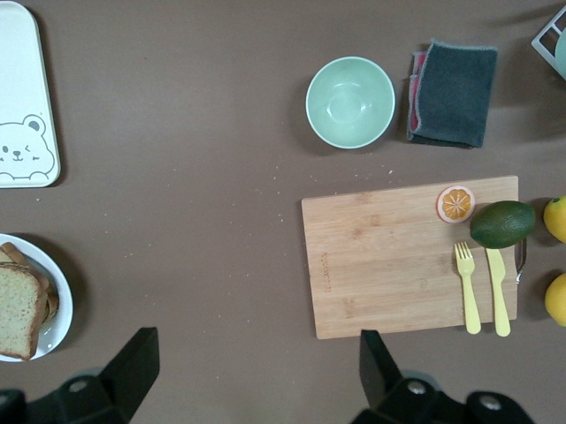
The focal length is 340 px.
Should the camera pan left to bring the wooden cutting board near 380,246 to the centre of the shot?
No.

Would turning the camera to the left make the wooden cutting board near 380,246 drift toward the edge of the frame?
Yes.

To get the slice near 22,293 out of the picture by the shortest sideways route, do I slide it right or left?
Left.

